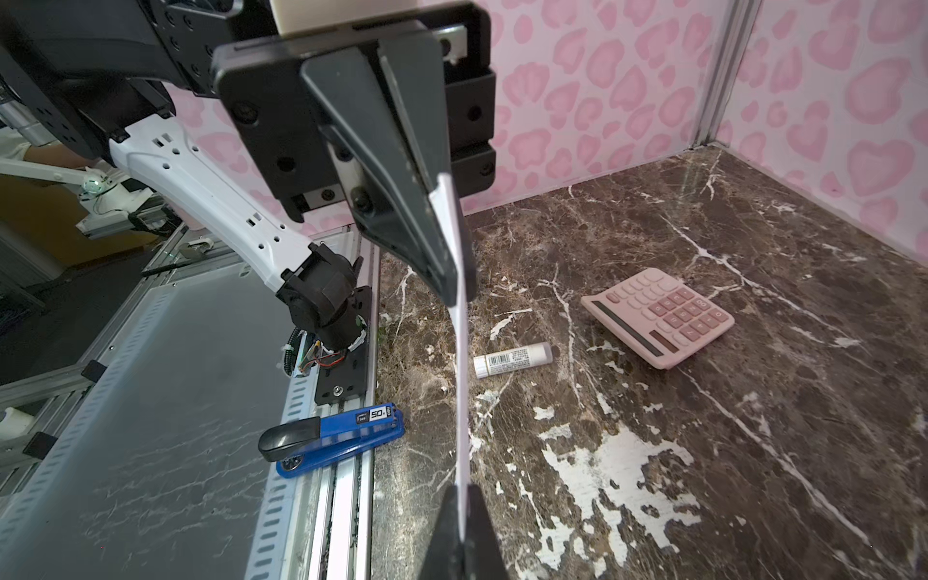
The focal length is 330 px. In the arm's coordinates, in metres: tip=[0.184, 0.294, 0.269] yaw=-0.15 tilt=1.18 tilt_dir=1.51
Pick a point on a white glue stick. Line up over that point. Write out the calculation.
White glue stick: at (533, 355)
Where the gripper would land: (520, 550)
Gap right in the picture ≈ 0.038 m
Gap up in the picture ≈ 0.179 m
Picture right, in the arm's axes = (cos(yaw), sin(yaw)) = (cos(-0.15), sin(-0.15)) = (0.989, -0.149)
Picture up, in the arm's axes = (-sin(yaw), cos(yaw)) = (0.149, 0.989)
Move = gap right * picture right + gap up * picture up = 0.038 * (0.989, -0.149) + 0.179 * (0.149, 0.989) = (0.064, 0.171) m
Target = tip + move = (0.184, 0.294) + (0.064, 0.171) = (0.248, 0.465) m
Length of the move = sqrt(0.064^2 + 0.171^2) = 0.183 m
Lined up before moving (within 0.02 m)? 0.183 >= 0.02, so no
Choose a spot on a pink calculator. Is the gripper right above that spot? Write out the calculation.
Pink calculator: at (662, 319)
Where the gripper would land: (520, 550)
Gap right in the picture ≈ 0.197 m
Gap up in the picture ≈ 0.208 m
Picture right, in the arm's axes = (cos(yaw), sin(yaw)) = (cos(-0.15), sin(-0.15)) = (0.989, -0.149)
Picture up, in the arm's axes = (-sin(yaw), cos(yaw)) = (0.149, 0.989)
Move = gap right * picture right + gap up * picture up = 0.197 * (0.989, -0.149) + 0.208 * (0.149, 0.989) = (0.226, 0.176) m
Target = tip + move = (0.184, 0.294) + (0.226, 0.176) = (0.410, 0.470) m
Length of the move = sqrt(0.226^2 + 0.176^2) = 0.286 m
Lined up (within 0.02 m)? 0.286 >= 0.02, so no
